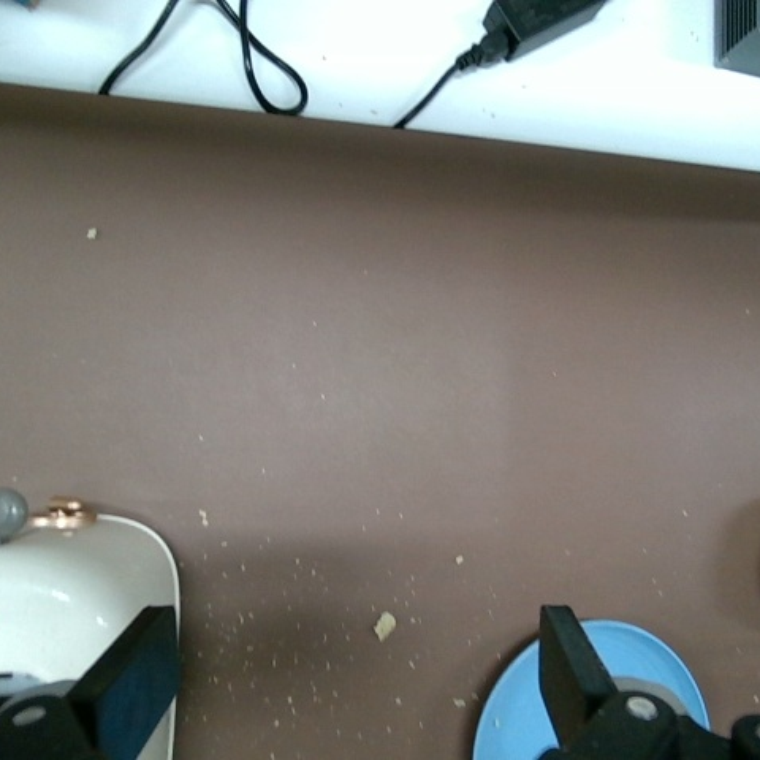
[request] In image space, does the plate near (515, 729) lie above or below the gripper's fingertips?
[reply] Below
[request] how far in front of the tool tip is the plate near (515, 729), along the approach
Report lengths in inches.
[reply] 11 inches
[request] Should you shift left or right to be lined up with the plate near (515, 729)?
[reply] Right
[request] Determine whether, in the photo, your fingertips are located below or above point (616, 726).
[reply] Above
